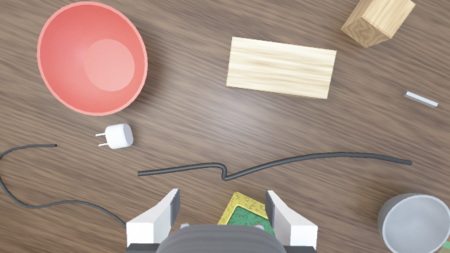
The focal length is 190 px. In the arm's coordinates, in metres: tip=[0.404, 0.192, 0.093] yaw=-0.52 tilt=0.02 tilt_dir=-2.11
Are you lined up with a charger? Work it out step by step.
Charger: pixel (118, 135)
Going straight down, the gripper lands at: (223, 158)
Error right in the image: about -0.125 m
Error up in the image: about 0.032 m
Image right, in the arm's axes = (cos(yaw), sin(yaw)) = (cos(-0.52), sin(-0.52)) = (0.868, -0.497)
Image up, in the arm's axes = (-sin(yaw), cos(yaw)) = (0.497, 0.868)
Move = error right * image right + error up * image up = -0.125 * (0.868, -0.497) + 0.032 * (0.497, 0.868) = (-0.093, 0.090) m
Target = tip + move = (0.404, 0.192) + (-0.093, 0.090) = (0.311, 0.282) m
Length of the move = sqrt((-0.093)^2 + 0.090^2) = 0.129 m
Lined up (within 0.02 m)? 0.129 >= 0.02, so no
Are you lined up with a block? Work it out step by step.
Block: pixel (280, 68)
Going straight down, the gripper lands at: (223, 158)
Error right in the image: about 0.058 m
Error up in the image: about 0.110 m
Image right, in the arm's axes = (cos(yaw), sin(yaw)) = (cos(-0.52), sin(-0.52)) = (0.868, -0.497)
Image up, in the arm's axes = (-sin(yaw), cos(yaw)) = (0.497, 0.868)
Move = error right * image right + error up * image up = 0.058 * (0.868, -0.497) + 0.110 * (0.497, 0.868) = (0.105, 0.067) m
Target = tip + move = (0.404, 0.192) + (0.105, 0.067) = (0.509, 0.259) m
Length of the move = sqrt(0.105^2 + 0.067^2) = 0.125 m
Lined up (within 0.02 m)? 0.125 >= 0.02, so no
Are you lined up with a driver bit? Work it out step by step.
Driver bit: pixel (420, 99)
Going straight down, the gripper lands at: (223, 158)
Error right in the image: about 0.240 m
Error up in the image: about 0.082 m
Image right, in the arm's axes = (cos(yaw), sin(yaw)) = (cos(-0.52), sin(-0.52)) = (0.868, -0.497)
Image up, in the arm's axes = (-sin(yaw), cos(yaw)) = (0.497, 0.868)
Move = error right * image right + error up * image up = 0.240 * (0.868, -0.497) + 0.082 * (0.497, 0.868) = (0.249, -0.048) m
Target = tip + move = (0.404, 0.192) + (0.249, -0.048) = (0.653, 0.144) m
Length of the move = sqrt(0.249^2 + (-0.048)^2) = 0.254 m
Lined up (within 0.02 m)? 0.254 >= 0.02, so no
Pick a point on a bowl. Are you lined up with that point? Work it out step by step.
Bowl: pixel (92, 58)
Going straight down, the gripper lands at: (223, 158)
Error right in the image: about -0.159 m
Error up in the image: about 0.123 m
Image right, in the arm's axes = (cos(yaw), sin(yaw)) = (cos(-0.52), sin(-0.52)) = (0.868, -0.497)
Image up, in the arm's axes = (-sin(yaw), cos(yaw)) = (0.497, 0.868)
Move = error right * image right + error up * image up = -0.159 * (0.868, -0.497) + 0.123 * (0.497, 0.868) = (-0.077, 0.186) m
Target = tip + move = (0.404, 0.192) + (-0.077, 0.186) = (0.327, 0.378) m
Length of the move = sqrt((-0.077)^2 + 0.186^2) = 0.201 m
Lined up (within 0.02 m)? 0.201 >= 0.02, so no
